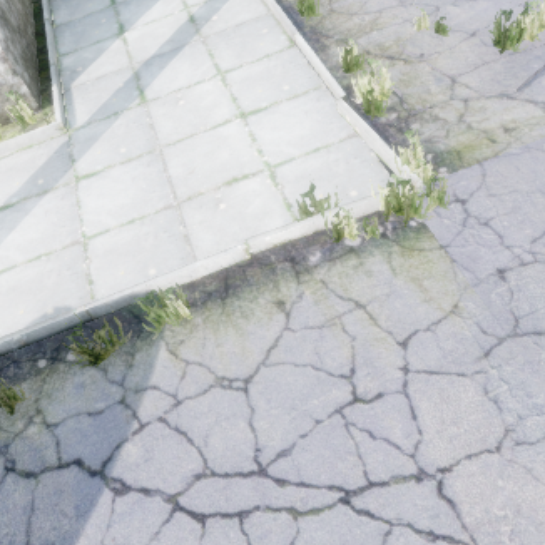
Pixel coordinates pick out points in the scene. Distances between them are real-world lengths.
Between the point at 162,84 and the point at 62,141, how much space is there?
4.70 feet

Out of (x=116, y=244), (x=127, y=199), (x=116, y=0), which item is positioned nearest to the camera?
(x=116, y=244)

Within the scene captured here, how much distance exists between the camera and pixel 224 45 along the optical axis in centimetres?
729

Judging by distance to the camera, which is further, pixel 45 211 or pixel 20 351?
pixel 45 211

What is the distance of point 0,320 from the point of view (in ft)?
16.4

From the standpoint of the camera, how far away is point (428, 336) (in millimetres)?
3939

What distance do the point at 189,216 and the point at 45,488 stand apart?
9.03 ft

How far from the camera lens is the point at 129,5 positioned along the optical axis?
342 inches

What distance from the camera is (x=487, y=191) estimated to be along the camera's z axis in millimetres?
4728

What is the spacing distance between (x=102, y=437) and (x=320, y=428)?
166 centimetres

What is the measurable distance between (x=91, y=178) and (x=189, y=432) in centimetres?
344

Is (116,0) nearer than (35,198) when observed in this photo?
No

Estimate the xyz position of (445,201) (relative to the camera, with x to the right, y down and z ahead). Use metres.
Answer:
(1.52, -0.60, 4.76)

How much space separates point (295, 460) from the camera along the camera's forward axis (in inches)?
140

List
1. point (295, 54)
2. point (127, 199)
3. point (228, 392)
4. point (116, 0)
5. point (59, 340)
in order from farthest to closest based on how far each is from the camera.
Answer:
point (116, 0) → point (295, 54) → point (127, 199) → point (59, 340) → point (228, 392)

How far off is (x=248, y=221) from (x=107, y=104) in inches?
121

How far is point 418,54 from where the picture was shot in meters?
6.15

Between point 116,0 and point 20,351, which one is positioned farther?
point 116,0

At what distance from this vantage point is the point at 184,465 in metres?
3.70

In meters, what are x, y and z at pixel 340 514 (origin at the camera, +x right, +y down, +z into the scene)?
(0.43, 1.55, 3.27)

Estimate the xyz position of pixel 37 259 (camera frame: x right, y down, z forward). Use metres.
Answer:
(-2.35, -0.10, 5.43)

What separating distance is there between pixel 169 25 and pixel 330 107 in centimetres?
335

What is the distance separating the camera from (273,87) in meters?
6.45
